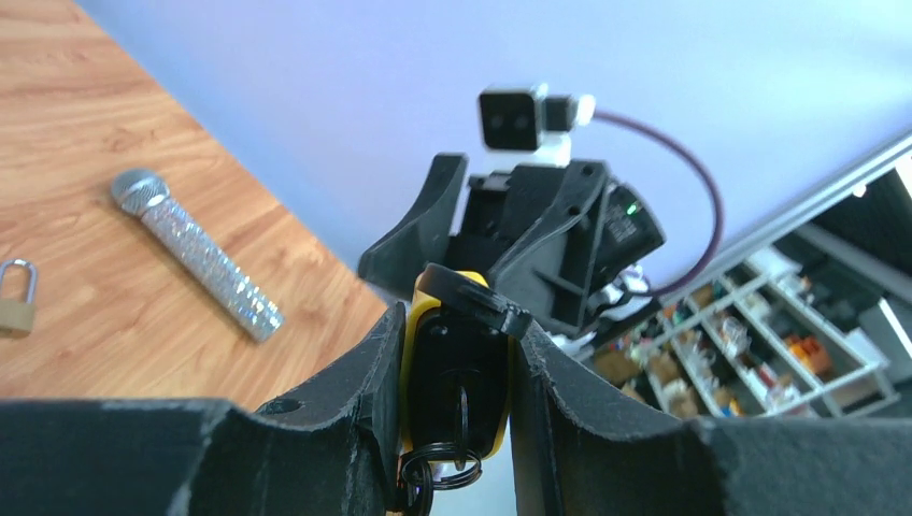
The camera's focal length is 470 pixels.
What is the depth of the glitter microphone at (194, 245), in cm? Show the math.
Real span ~ 23.0 cm
Edge pixels: (121, 173), (278, 328)
Apparent span = sqrt((278 - 121)**2 + (328 - 173)**2) = 221 px
Distance from the camera = focal length * real span / apparent span = 470 * 23.0 / 221 = 48.9 cm
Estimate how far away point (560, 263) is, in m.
0.254
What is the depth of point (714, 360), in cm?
442.1
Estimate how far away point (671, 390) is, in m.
4.295
